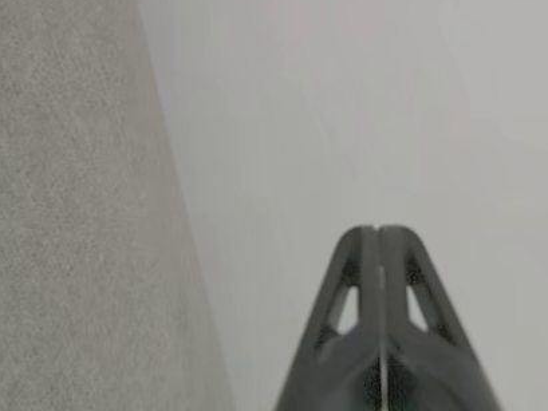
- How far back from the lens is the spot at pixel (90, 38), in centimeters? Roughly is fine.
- Depth: 33 centimeters.
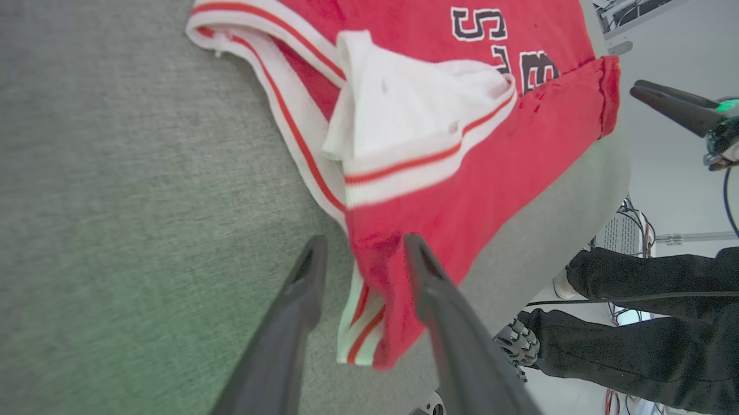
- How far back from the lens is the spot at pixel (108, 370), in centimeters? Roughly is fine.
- Depth: 9 centimeters.
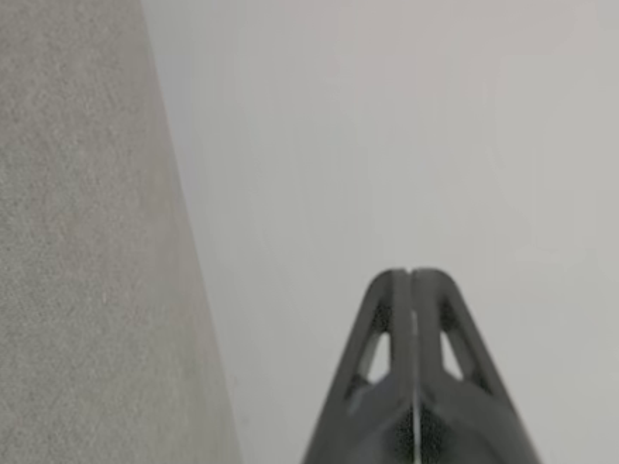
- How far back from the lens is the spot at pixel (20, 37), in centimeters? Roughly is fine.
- Depth: 27 centimeters.
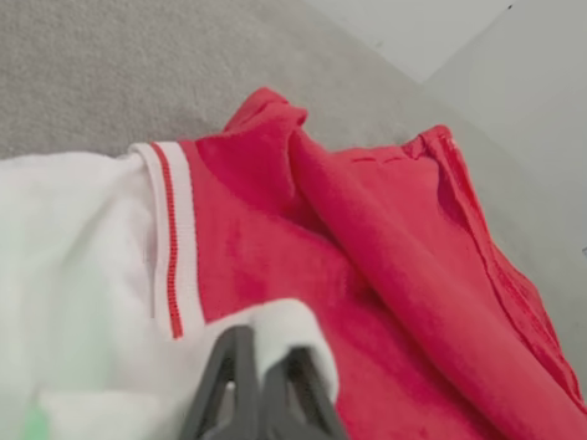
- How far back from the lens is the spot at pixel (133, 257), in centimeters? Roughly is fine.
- Depth: 14 centimeters.
